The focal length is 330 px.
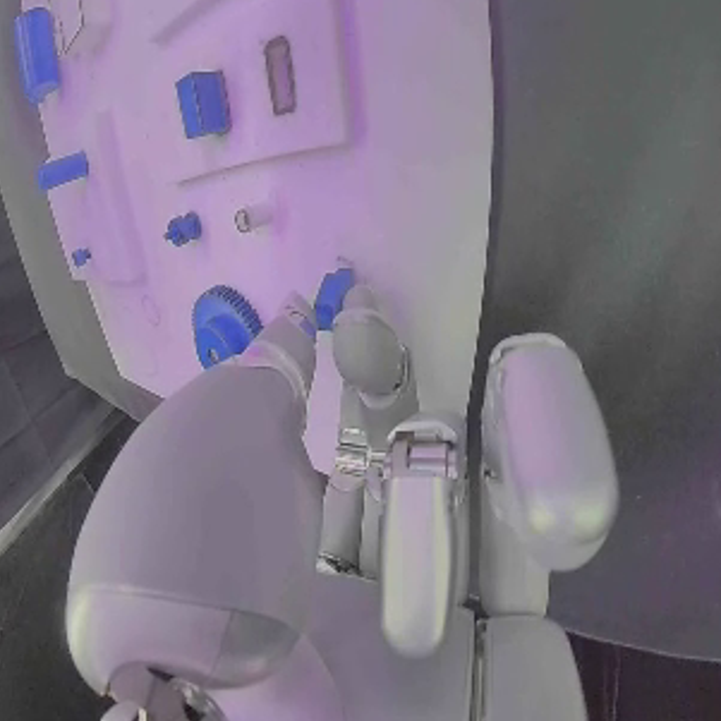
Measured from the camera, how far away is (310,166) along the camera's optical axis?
0.129 m

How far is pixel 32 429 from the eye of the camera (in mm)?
849

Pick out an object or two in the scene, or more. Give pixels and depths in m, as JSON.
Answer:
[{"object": "blue gear", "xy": [219, 324], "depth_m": 0.177}, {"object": "small blue peg", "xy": [336, 298], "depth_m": 0.128}]

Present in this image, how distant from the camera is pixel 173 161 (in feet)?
0.484

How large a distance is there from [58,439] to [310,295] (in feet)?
5.078

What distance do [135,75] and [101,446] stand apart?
132.8 centimetres

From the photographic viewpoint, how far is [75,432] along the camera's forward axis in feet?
3.522

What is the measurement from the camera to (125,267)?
0.204 m

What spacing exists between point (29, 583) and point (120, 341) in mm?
913

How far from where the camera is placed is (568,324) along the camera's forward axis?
118 mm

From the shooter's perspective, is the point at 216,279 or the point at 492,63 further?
the point at 216,279

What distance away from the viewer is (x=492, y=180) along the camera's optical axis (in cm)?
11.0

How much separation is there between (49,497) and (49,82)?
127.1 cm

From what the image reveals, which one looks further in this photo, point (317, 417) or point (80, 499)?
point (80, 499)

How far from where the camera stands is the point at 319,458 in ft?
0.697

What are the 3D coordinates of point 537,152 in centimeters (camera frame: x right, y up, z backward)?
(6.4, 5.8, -9.9)

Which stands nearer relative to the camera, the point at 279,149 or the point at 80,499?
the point at 279,149

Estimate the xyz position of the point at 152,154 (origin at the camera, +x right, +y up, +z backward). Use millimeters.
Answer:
(-122, 104, -156)
